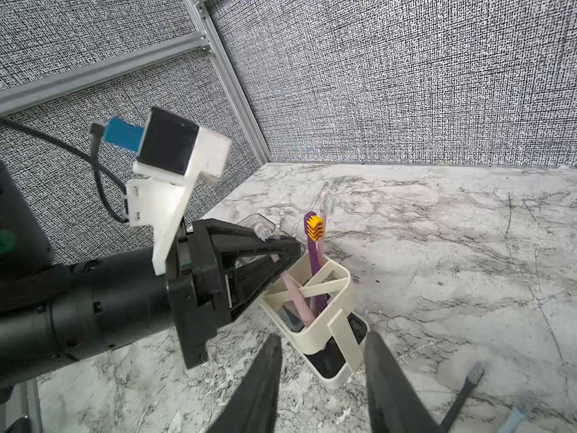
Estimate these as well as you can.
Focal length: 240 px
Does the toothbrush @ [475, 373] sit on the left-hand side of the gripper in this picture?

No

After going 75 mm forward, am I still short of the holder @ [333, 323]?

Yes

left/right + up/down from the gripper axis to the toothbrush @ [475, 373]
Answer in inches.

6.2 right / 6.6 down

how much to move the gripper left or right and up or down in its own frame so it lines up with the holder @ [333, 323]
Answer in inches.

0.3 right / 4.0 down

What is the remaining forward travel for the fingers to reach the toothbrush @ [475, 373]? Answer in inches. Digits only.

3.7

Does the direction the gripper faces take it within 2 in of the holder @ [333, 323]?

No

